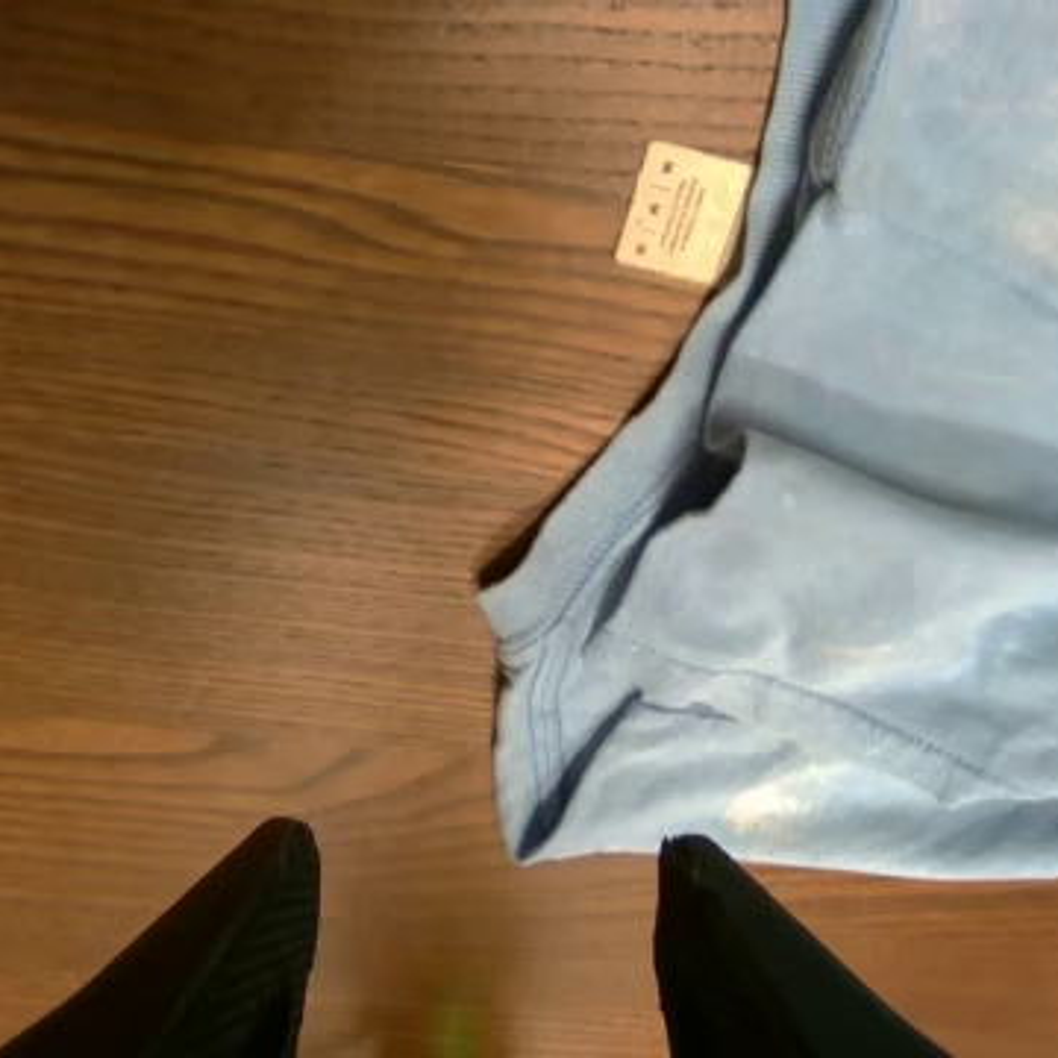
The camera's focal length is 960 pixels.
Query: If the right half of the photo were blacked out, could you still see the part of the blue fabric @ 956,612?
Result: No
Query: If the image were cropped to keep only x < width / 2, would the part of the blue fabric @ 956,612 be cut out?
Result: Yes
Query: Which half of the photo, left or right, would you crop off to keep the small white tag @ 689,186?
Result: Left
